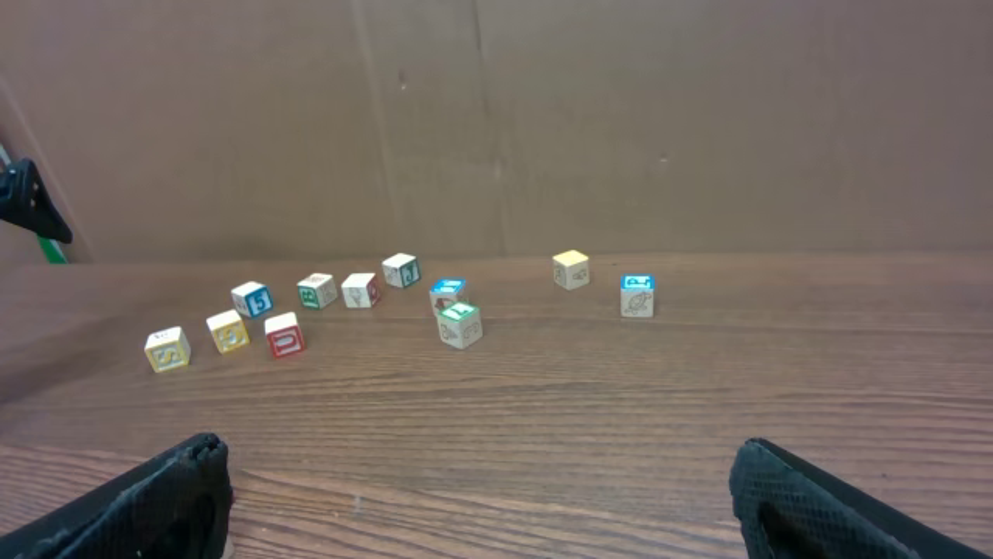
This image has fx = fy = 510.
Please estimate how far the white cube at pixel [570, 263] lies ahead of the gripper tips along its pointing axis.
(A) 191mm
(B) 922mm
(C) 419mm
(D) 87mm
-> C
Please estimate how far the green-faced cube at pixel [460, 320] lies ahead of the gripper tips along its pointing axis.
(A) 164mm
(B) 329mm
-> B
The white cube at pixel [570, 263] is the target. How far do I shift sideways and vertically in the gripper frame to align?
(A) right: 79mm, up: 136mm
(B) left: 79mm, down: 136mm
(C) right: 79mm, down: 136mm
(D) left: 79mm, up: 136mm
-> C
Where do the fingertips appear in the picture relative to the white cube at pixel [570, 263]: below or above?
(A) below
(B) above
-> A
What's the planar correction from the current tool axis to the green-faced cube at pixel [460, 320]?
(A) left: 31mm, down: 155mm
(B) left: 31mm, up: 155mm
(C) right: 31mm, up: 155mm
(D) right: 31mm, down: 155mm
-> A
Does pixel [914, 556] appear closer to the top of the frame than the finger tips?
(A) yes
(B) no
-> B
